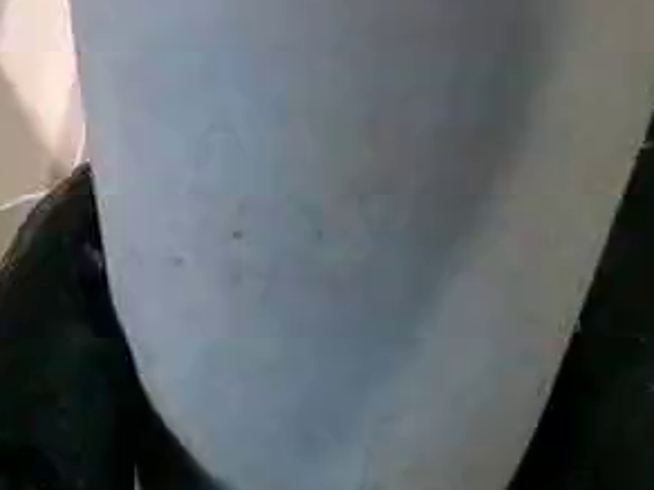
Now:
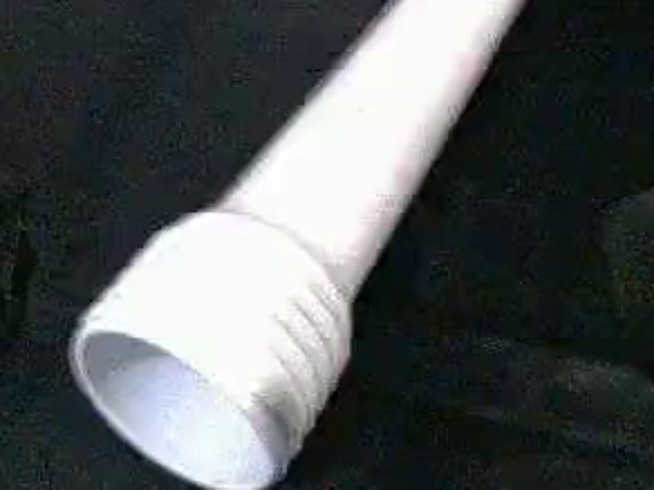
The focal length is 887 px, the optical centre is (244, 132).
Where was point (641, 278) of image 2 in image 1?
on the gripper
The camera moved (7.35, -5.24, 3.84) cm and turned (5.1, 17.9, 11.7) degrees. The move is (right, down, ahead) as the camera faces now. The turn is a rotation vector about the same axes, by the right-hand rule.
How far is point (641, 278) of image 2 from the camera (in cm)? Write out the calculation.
Match in image 1: it moves with the camera, so can't triangulate
Estimated depth ~ 9.8 cm
